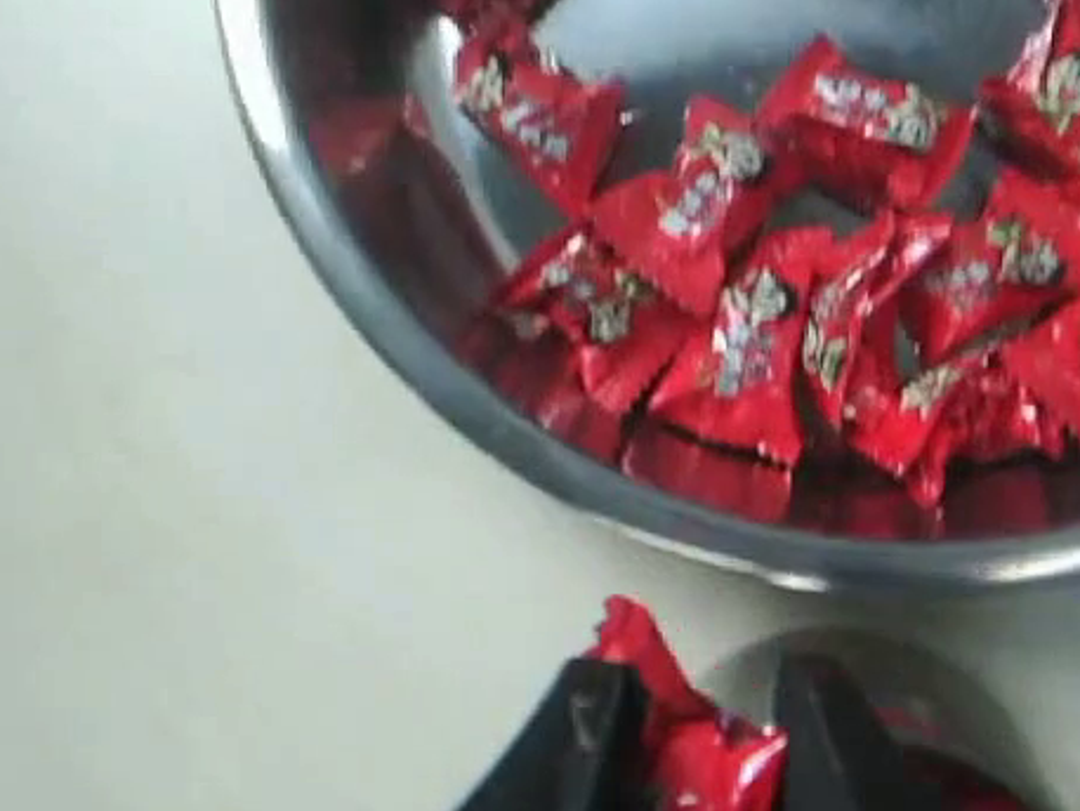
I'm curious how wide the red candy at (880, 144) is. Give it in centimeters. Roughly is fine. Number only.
2
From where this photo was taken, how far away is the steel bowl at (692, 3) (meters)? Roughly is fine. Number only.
0.23
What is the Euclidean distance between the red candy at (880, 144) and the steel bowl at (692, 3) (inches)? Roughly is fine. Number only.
2
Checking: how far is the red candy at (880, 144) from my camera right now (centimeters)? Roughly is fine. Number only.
20
